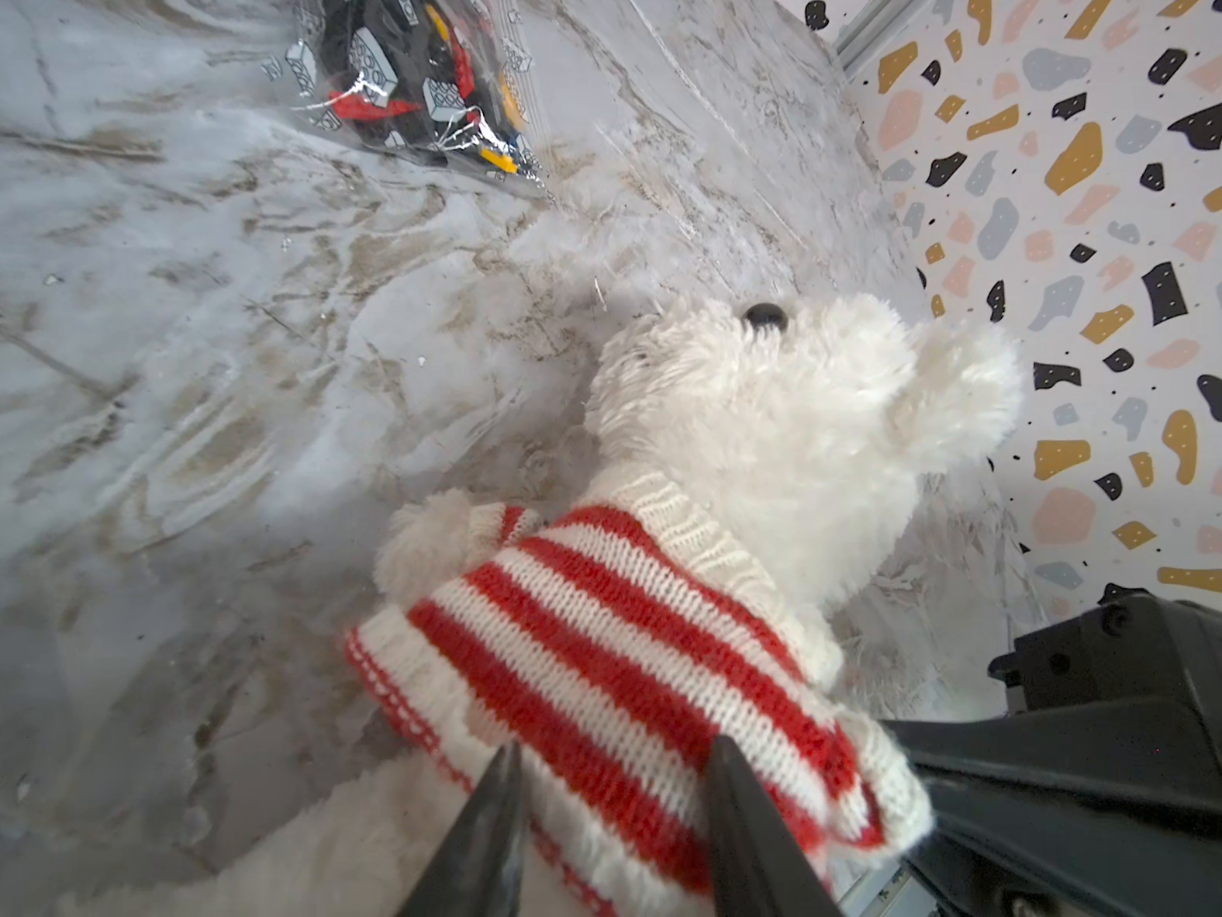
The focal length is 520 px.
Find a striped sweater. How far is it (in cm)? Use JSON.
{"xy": [617, 643], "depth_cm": 10.9}
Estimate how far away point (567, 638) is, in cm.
11.1
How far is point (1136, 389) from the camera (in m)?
0.535
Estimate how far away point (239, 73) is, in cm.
19.9
